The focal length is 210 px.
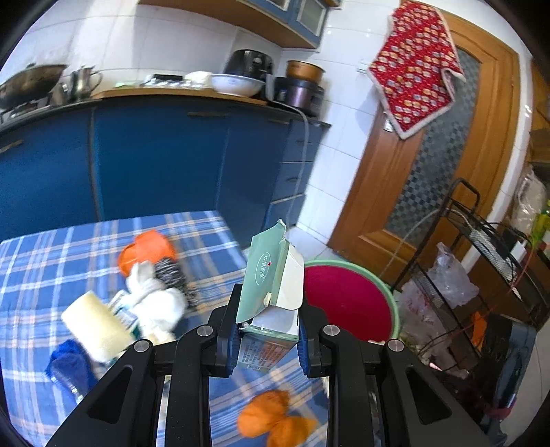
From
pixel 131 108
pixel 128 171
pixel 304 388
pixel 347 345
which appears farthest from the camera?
pixel 128 171

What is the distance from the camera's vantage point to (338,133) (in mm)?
1175

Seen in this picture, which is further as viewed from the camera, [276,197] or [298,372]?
[276,197]

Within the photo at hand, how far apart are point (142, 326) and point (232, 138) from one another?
0.717 metres

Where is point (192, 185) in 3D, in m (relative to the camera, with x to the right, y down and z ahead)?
(-0.277, -0.176, 0.709)

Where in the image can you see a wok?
(29, 84)

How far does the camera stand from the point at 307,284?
1.446 feet

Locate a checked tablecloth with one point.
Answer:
(52, 258)

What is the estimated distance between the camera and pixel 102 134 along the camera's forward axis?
36.7cm

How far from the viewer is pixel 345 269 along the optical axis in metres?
0.429

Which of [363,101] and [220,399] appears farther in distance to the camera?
[363,101]

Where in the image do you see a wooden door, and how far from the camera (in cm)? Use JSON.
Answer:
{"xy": [430, 193], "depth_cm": 91.8}

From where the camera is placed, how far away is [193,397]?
0.135ft

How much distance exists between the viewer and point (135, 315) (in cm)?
19.1

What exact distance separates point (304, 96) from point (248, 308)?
118.1 centimetres

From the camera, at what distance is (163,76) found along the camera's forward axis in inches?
20.49

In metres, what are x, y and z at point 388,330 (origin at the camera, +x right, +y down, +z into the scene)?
(0.213, 0.171, 0.308)

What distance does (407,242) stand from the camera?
1089mm

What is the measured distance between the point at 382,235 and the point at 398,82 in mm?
895

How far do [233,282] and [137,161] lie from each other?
0.473 m
